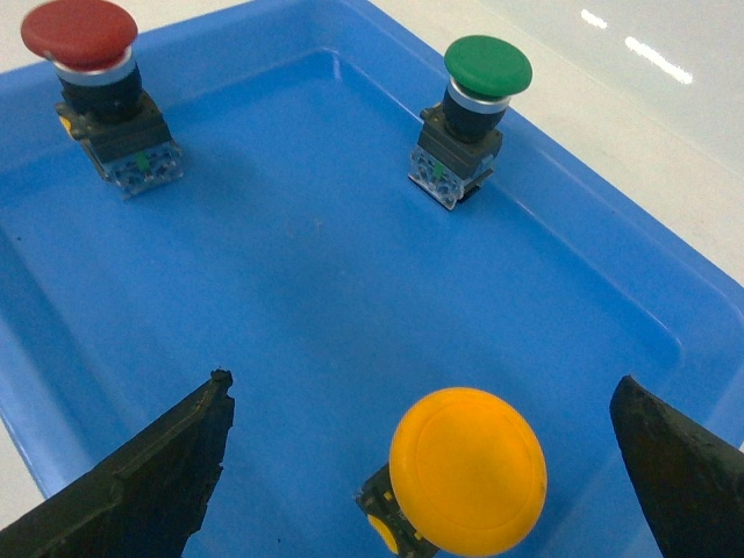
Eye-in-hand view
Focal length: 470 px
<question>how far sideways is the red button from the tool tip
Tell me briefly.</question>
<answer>It comes to 11.5 centimetres left.</answer>
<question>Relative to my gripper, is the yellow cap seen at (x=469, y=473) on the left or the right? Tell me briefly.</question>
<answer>The answer is right.</answer>
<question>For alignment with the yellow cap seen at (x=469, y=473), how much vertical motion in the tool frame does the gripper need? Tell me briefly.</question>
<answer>Go 2.0 centimetres down.</answer>
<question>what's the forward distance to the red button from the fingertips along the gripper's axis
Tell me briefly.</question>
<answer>Close to 11.5 centimetres.</answer>
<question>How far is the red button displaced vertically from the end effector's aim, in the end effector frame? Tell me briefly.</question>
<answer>Roughly 6.6 centimetres up.</answer>
